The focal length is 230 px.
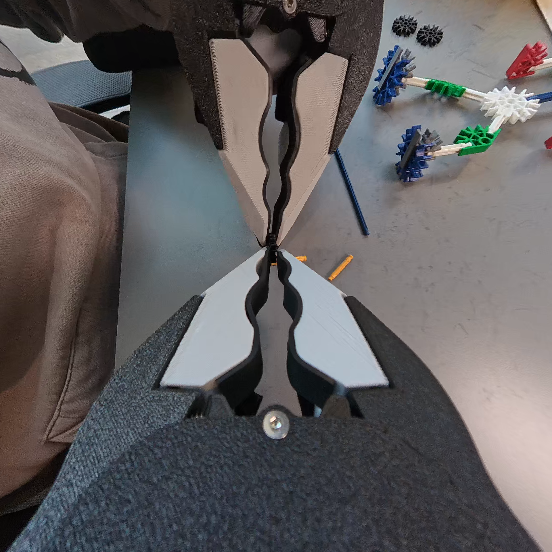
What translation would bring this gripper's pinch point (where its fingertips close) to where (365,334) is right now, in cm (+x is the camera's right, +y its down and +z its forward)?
(3.1, 3.4, -7.3)

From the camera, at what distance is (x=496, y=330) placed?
16.2cm

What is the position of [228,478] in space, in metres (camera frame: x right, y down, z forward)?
(-0.009, 0.038, 0.044)

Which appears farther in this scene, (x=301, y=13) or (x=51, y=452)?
(x=51, y=452)

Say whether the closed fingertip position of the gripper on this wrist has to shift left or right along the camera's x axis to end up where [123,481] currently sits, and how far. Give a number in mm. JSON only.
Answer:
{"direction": "left", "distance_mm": 29}

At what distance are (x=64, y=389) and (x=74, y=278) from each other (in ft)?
0.26

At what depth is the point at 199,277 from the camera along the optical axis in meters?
0.19

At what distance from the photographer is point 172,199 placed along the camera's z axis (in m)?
0.20

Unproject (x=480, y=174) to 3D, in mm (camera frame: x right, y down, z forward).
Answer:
(167, -83, 189)

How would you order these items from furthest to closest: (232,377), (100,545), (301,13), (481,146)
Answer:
(481,146)
(301,13)
(232,377)
(100,545)

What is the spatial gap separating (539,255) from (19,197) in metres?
0.35

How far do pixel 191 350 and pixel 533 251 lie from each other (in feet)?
0.80

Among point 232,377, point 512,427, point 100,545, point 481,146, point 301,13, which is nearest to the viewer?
point 100,545

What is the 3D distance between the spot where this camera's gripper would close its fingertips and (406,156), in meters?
0.13

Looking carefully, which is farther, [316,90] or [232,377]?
[316,90]

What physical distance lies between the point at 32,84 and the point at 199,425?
10.57 inches

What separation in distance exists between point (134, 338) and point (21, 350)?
0.245 ft

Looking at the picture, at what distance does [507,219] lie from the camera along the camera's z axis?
179mm

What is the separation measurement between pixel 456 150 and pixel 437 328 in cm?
13.3

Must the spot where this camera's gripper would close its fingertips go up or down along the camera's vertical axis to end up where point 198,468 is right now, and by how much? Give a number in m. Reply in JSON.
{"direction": "down", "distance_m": 0.052}

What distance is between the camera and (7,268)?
13.9cm

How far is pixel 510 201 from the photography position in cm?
18.2

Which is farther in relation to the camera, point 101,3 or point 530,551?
point 101,3

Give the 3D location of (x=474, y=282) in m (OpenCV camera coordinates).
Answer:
(0.146, 0.005, 0.170)

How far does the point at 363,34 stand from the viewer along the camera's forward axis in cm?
10.5

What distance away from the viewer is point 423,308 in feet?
0.55

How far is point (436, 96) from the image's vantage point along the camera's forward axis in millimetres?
209
